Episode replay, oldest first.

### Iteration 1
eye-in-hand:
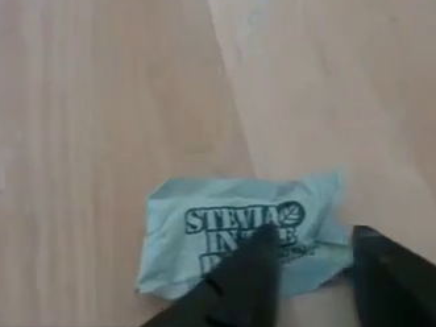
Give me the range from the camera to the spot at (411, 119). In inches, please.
The spot at (411, 119) sits about 4.6 inches away.
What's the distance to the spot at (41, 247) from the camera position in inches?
About 4.4 inches from the camera.
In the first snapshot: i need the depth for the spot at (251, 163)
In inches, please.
I'd estimate 4.6 inches.
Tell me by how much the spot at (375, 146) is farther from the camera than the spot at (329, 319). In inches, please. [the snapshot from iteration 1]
Depth difference is 0.9 inches.

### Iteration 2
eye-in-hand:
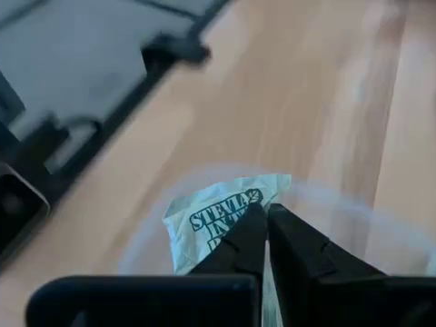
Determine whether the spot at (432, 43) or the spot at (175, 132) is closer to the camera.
Should be the spot at (175, 132).
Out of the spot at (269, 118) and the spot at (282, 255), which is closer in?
The spot at (282, 255) is nearer.
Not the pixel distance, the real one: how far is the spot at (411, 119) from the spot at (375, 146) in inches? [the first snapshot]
0.6 inches or so.
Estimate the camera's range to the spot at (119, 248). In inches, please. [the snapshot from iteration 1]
That's 4.3 inches.
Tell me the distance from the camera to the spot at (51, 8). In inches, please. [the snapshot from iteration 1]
That's 6.5 inches.
